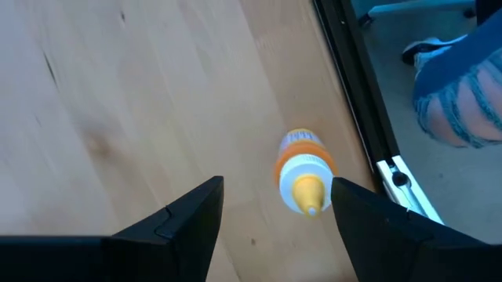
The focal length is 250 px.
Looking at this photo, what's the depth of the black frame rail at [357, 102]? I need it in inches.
roughly 7.9 inches
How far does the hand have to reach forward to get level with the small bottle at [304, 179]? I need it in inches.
roughly 0.3 inches
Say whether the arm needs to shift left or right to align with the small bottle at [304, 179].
right
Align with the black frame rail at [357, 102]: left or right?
right
